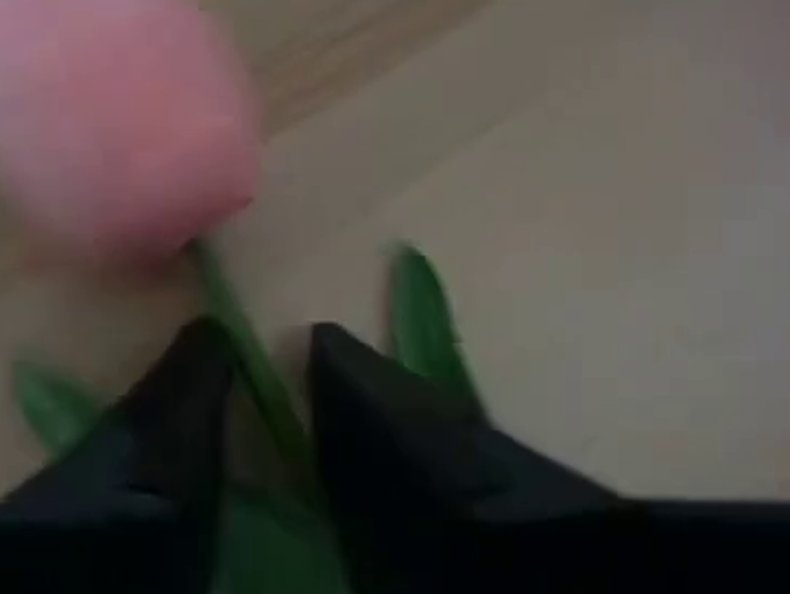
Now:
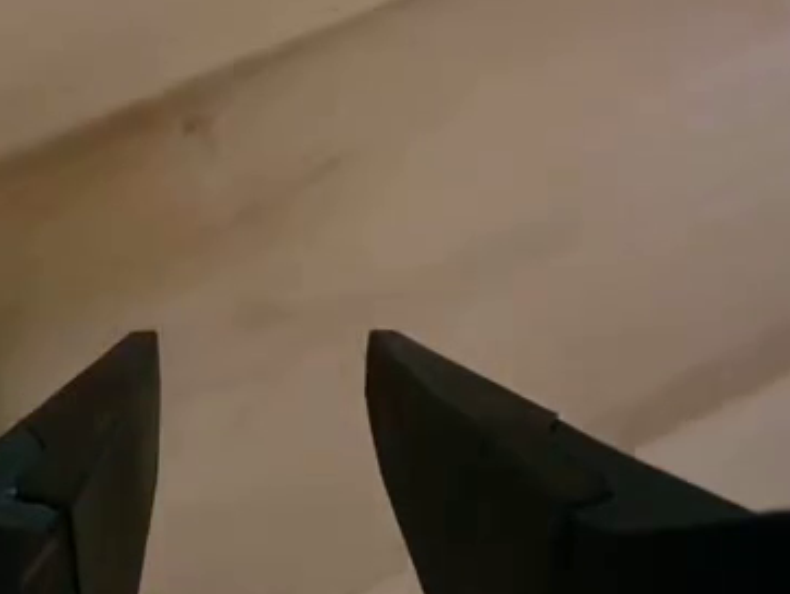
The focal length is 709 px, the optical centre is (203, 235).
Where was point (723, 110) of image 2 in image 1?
out of view
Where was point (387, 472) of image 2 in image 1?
on the gripper
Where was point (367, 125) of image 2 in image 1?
out of view
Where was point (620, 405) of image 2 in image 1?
out of view
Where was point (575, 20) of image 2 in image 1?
out of view
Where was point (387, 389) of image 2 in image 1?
on the gripper
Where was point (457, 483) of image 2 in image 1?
on the gripper
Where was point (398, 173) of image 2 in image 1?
out of view
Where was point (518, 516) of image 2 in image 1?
on the gripper
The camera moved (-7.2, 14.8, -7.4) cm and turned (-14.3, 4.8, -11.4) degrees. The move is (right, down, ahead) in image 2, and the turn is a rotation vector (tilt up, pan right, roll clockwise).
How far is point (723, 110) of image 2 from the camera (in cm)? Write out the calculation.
Match in image 1: out of view, so can't triangulate
Depth by eye ≈ 20.0 cm
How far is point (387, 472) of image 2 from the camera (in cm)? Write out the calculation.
Match in image 1: it moves with the camera, so can't triangulate
Depth by eye ≈ 9.6 cm
